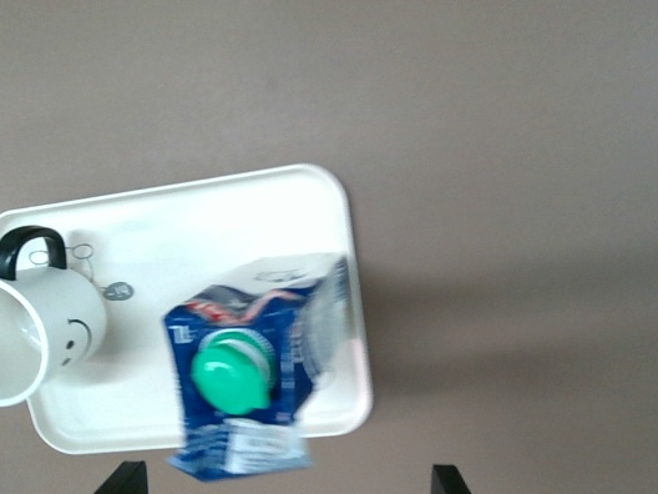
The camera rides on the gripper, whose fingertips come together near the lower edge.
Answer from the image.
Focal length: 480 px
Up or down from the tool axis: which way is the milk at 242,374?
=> It's up.
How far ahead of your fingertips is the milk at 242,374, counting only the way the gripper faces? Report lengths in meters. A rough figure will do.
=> About 0.03 m along the axis.
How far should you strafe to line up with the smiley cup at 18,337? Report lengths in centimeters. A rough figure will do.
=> 25 cm left, more or less.
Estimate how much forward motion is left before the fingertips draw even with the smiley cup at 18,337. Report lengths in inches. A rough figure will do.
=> About 9 in along the axis.
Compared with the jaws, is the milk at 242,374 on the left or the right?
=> For the milk at 242,374, it's left.
